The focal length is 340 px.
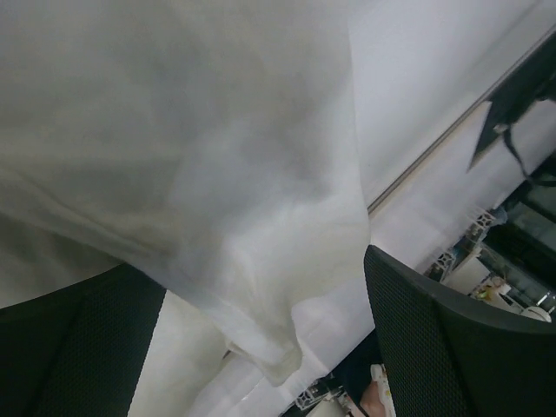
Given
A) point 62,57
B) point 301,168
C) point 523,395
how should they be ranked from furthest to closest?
1. point 301,168
2. point 62,57
3. point 523,395

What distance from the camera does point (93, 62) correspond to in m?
0.088

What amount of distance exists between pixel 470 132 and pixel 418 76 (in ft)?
0.451

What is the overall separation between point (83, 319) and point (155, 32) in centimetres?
7.8

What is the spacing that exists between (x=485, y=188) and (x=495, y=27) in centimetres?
36.9

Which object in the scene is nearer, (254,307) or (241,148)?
(241,148)

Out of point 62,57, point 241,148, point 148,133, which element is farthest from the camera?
point 241,148

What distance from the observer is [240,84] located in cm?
12.2

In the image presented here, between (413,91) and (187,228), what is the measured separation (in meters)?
0.153

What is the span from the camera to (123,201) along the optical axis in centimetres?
12.1

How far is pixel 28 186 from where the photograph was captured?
0.097 metres

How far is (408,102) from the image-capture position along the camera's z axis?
20.5 cm

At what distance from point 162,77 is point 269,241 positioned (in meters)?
0.106

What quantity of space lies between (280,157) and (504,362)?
0.115m

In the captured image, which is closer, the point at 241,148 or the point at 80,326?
the point at 80,326

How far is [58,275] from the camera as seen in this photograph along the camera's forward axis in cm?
12.3

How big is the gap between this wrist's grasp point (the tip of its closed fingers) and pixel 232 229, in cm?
2.2

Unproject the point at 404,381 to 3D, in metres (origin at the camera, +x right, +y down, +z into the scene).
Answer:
(0.037, 0.050, 0.099)

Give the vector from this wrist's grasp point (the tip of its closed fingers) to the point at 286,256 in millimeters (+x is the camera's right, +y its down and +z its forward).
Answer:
(11, 10, 56)

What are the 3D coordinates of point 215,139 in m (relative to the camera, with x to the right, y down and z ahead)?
(-0.024, -0.028, 0.130)

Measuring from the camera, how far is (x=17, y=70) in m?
0.076

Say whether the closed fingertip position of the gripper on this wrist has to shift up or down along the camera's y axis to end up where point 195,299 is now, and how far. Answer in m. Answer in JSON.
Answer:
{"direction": "down", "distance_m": 0.026}

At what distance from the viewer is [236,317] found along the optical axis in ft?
0.637

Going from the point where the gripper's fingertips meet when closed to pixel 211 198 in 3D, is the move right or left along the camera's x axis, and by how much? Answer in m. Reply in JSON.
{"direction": "left", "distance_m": 0.022}

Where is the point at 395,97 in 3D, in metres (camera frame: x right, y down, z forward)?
(0.066, -0.064, 0.191)

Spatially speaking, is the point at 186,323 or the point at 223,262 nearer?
the point at 223,262

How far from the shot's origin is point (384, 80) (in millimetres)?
173
